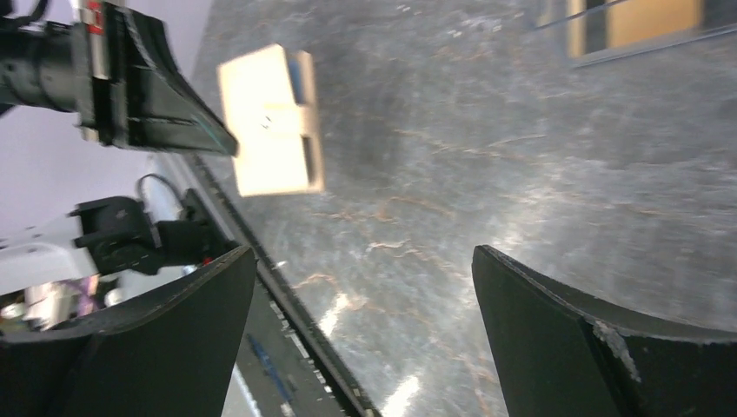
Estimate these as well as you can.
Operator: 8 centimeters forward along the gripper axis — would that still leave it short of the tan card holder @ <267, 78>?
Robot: Yes.
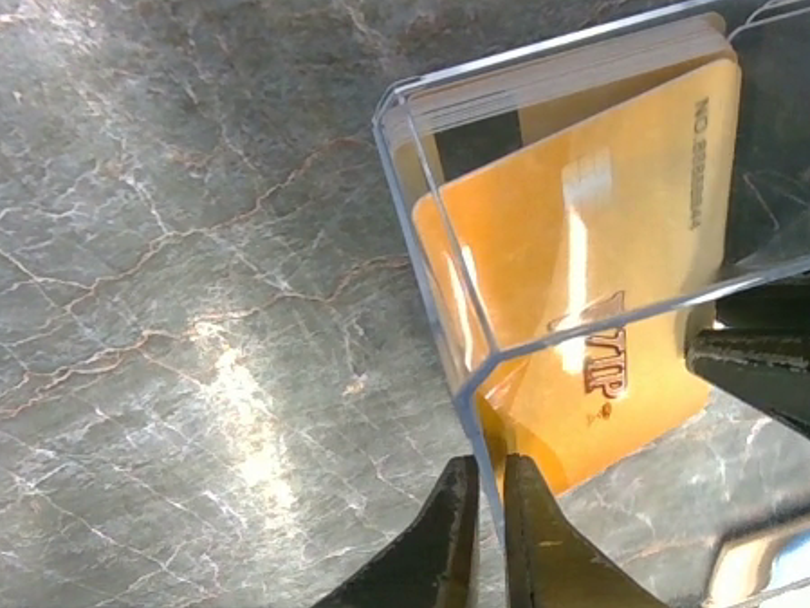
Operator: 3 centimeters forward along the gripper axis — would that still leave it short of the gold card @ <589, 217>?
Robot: No.
